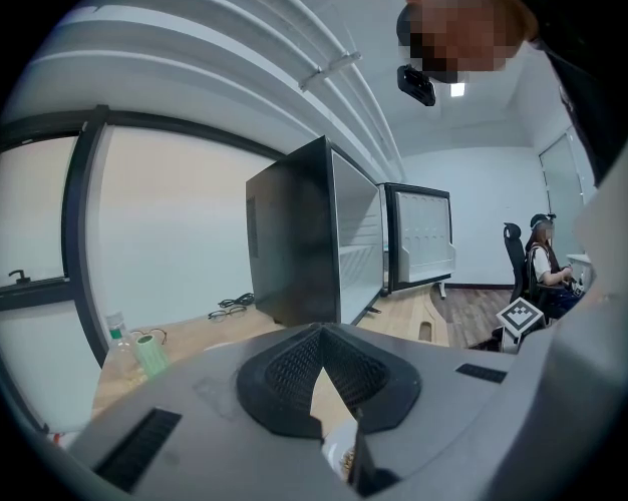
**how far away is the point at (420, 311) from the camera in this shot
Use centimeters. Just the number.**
44.1

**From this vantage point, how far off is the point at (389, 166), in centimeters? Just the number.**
197.7

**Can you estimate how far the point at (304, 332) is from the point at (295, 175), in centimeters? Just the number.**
33.1

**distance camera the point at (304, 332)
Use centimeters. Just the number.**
9.5

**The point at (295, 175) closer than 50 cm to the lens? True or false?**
true

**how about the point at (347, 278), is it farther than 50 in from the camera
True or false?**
false

